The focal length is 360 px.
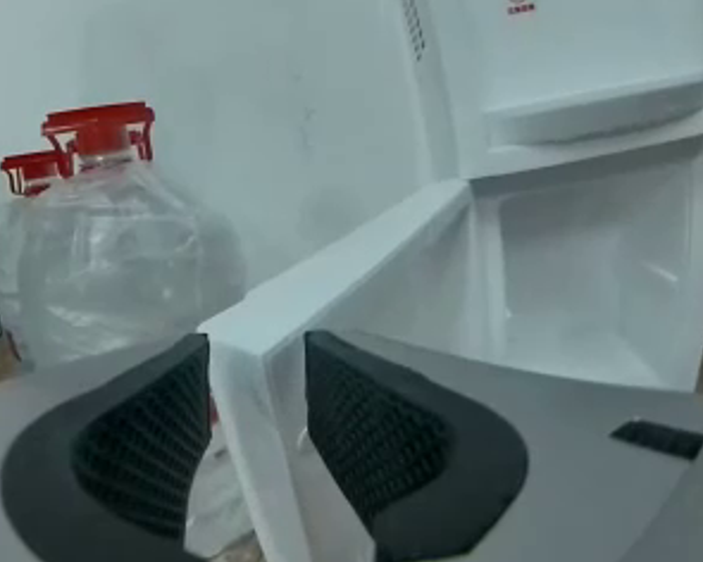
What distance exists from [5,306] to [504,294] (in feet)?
2.199

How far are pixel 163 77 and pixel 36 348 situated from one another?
601 millimetres

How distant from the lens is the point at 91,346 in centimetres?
26.2

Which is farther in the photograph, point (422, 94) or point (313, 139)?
point (313, 139)

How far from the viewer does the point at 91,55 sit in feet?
1.902

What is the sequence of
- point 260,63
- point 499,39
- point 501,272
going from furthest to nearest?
1. point 260,63
2. point 501,272
3. point 499,39

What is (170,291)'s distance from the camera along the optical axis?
292 mm

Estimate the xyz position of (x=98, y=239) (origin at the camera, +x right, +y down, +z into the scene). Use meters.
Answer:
(-0.214, -0.024, 0.261)

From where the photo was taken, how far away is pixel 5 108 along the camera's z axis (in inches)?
26.29

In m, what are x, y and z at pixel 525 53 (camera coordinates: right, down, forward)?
(0.175, -0.195, 0.289)

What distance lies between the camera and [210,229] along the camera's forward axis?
1.033ft

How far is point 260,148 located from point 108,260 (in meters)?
0.432

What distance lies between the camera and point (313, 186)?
0.639 m

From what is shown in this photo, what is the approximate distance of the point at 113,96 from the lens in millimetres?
614

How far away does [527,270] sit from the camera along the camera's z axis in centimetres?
39.0

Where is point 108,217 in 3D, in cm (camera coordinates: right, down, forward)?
(-20.9, -4.4, 26.4)

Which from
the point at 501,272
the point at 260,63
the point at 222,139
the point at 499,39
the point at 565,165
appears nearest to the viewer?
the point at 499,39

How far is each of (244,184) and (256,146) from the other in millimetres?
80

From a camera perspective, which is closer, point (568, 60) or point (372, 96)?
point (568, 60)

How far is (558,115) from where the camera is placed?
26.7cm

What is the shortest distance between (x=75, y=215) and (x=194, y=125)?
448 millimetres

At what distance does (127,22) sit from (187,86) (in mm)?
239

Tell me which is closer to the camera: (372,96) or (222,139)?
(372,96)
